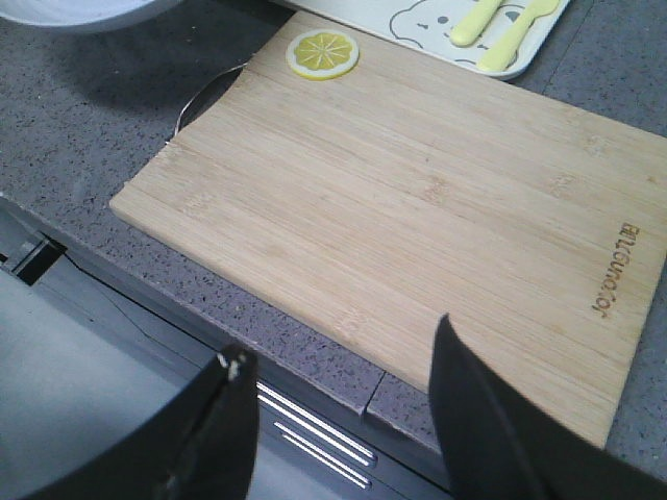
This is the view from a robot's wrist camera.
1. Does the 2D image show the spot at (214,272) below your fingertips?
no
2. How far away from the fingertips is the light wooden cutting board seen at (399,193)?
9.5 inches
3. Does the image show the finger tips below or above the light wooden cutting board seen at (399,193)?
below
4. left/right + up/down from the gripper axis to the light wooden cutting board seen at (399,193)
right: 1.6 inches / down: 0.9 inches
